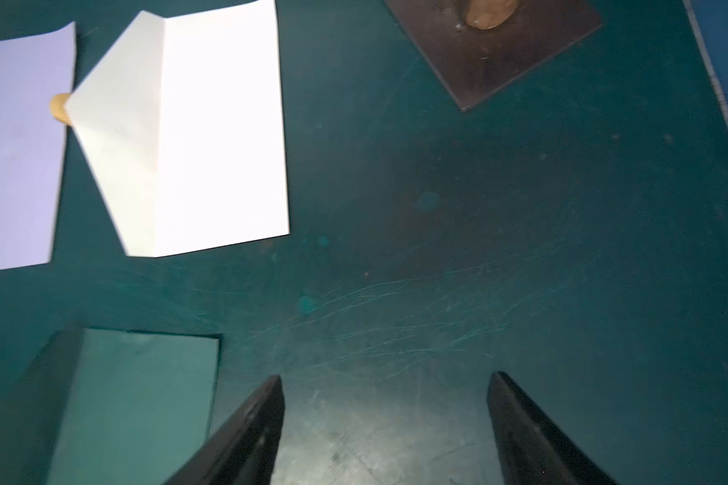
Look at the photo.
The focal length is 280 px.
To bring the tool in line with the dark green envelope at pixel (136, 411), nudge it left.
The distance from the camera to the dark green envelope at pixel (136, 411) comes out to 0.204 m.
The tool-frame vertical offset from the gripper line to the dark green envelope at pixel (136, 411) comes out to 0.111 m down.
